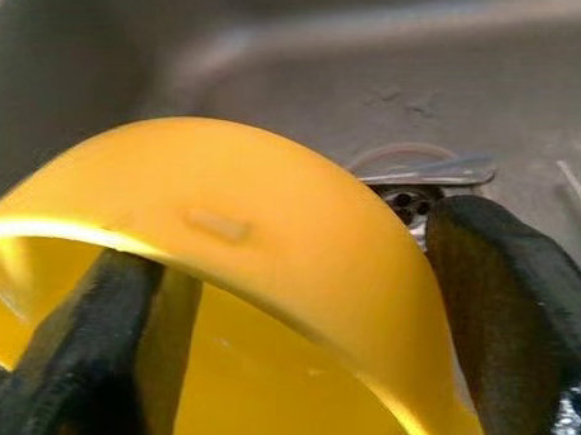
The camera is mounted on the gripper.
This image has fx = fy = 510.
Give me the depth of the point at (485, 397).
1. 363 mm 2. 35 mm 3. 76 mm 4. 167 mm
3

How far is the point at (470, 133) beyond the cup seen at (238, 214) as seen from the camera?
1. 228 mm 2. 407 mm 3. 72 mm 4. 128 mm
1

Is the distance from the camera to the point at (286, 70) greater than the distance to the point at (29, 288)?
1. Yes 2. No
1

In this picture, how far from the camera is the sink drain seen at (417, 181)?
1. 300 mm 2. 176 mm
1

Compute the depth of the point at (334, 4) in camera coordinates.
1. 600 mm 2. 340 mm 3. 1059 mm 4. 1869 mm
2

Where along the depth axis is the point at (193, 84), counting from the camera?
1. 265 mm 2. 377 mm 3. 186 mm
2

